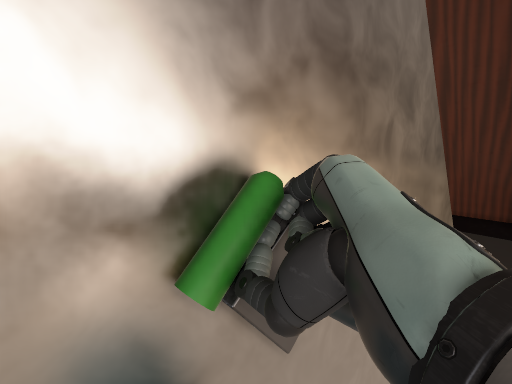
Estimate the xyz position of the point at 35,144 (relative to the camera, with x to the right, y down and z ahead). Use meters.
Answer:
(-0.091, -0.020, 0.105)

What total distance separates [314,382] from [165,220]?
0.840 ft

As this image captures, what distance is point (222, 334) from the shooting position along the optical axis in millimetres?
182

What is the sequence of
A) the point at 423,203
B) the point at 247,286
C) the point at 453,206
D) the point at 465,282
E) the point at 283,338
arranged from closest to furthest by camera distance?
the point at 465,282 < the point at 247,286 < the point at 283,338 < the point at 423,203 < the point at 453,206

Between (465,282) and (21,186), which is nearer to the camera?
(465,282)

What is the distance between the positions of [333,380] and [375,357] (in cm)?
29.4

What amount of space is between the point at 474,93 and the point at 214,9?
1610mm

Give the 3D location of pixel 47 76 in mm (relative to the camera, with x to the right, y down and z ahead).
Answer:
(-86, -48, 105)

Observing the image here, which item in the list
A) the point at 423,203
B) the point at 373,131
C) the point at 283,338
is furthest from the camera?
the point at 423,203

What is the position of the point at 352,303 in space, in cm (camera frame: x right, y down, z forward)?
(3.1, 3.6, 8.2)

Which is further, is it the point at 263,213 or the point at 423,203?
the point at 423,203

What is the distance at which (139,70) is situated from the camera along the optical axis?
0.127 metres

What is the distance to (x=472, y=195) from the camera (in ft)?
5.505

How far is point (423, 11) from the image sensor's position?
357 millimetres

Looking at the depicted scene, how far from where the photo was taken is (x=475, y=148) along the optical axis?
1447mm

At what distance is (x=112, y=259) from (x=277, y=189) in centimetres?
10.0

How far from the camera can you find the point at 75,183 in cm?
11.5

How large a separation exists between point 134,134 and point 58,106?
0.031 metres

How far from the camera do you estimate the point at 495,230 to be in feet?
5.501

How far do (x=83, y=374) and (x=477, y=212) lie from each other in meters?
2.290

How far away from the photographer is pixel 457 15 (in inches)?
42.81

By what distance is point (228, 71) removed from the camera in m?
0.161

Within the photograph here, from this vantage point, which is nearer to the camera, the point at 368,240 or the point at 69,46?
the point at 368,240
